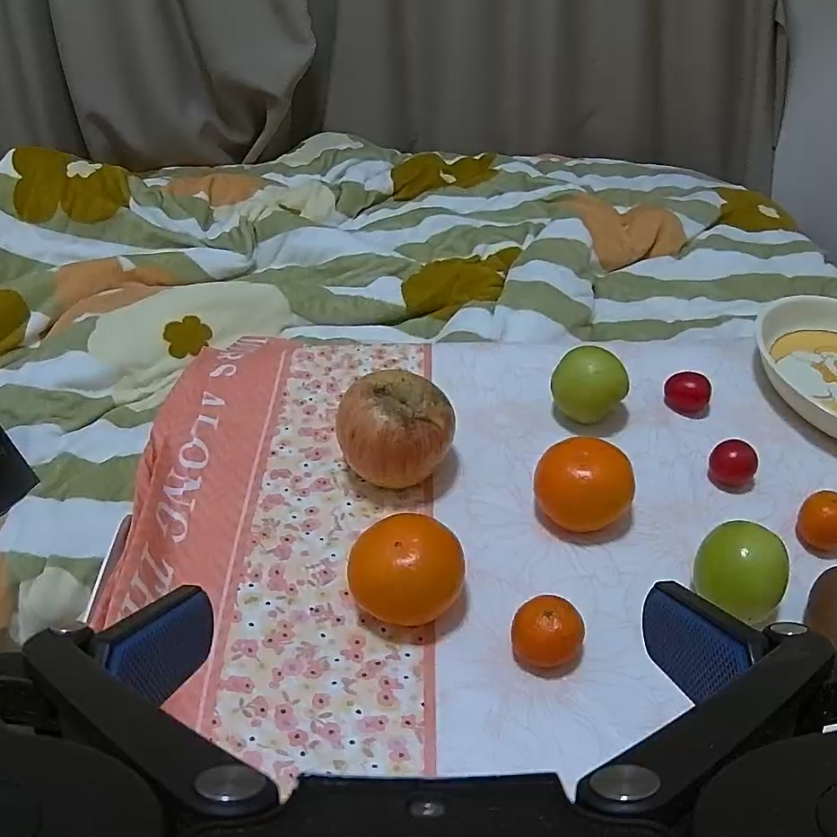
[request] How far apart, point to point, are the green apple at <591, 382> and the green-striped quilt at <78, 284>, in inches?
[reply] 33 inches.
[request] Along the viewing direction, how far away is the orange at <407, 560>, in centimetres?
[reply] 32 centimetres.
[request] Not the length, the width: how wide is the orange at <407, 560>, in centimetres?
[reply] 6 centimetres.
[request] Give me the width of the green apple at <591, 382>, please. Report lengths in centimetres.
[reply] 5 centimetres.
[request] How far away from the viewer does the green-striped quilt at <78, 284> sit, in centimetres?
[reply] 92 centimetres.
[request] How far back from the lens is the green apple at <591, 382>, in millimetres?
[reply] 435 millimetres.
